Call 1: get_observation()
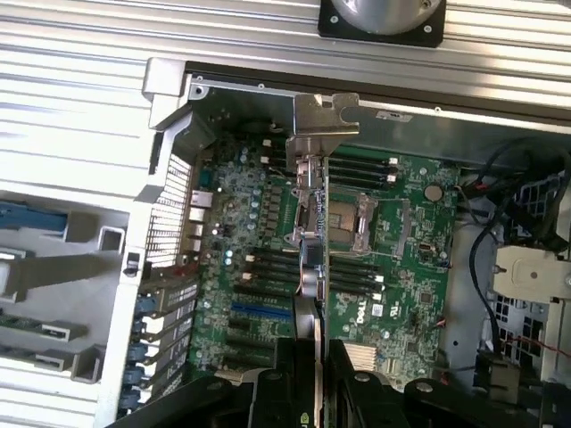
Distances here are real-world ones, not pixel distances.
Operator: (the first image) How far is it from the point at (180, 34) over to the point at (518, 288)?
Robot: 49.9 cm.
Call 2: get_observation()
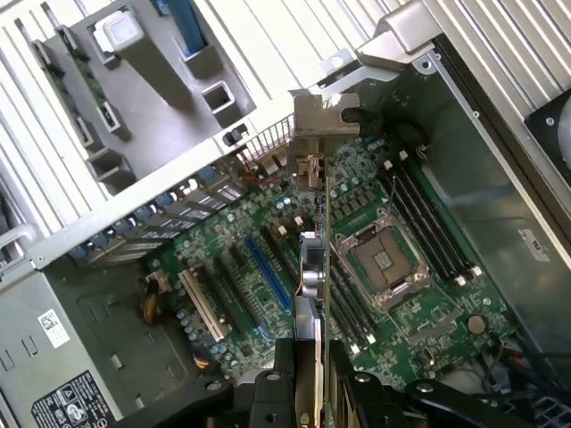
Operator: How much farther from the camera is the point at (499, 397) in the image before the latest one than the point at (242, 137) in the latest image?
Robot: 6.0 cm.
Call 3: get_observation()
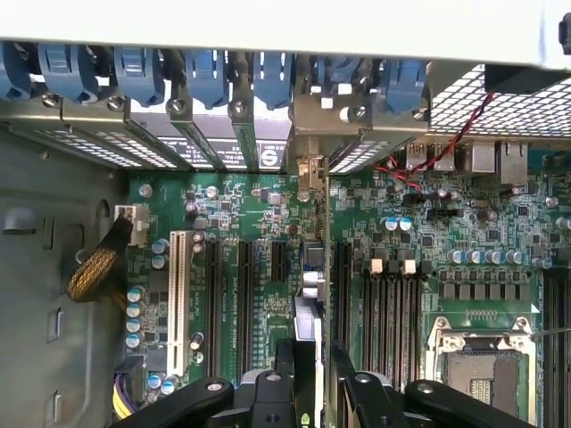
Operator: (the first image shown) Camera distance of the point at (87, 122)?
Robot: 46.9 cm.
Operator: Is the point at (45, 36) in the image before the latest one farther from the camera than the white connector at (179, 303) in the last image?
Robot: Yes.
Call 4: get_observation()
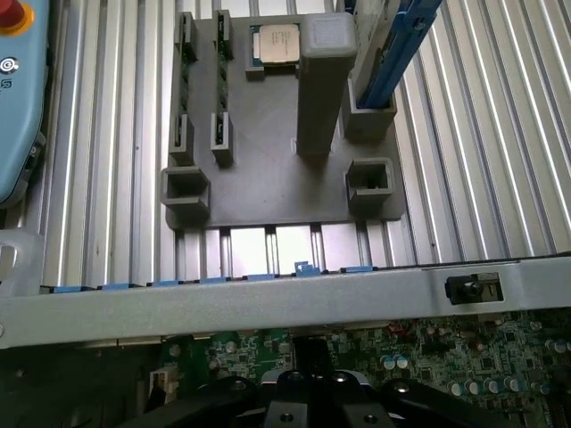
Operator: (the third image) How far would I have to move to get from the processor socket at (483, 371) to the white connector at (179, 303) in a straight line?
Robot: 20.2 cm.
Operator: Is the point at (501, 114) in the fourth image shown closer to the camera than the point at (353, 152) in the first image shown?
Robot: Yes.
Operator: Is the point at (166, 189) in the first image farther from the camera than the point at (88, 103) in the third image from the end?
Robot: No.
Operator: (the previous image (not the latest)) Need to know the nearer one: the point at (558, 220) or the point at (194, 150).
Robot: The point at (194, 150).
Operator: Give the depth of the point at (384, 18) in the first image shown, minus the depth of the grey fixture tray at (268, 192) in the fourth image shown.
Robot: 11.0 cm.
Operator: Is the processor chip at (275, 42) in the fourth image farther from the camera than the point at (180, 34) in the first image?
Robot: No.
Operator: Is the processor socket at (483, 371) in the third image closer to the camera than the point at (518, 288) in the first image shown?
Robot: Yes.
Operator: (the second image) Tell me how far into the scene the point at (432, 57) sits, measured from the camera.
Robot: 25.0 cm.
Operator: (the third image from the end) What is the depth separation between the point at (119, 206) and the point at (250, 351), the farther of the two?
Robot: 13.8 cm.
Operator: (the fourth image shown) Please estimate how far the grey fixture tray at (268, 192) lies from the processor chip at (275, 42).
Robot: 14.6 cm.
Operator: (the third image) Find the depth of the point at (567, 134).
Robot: 19.4 cm.
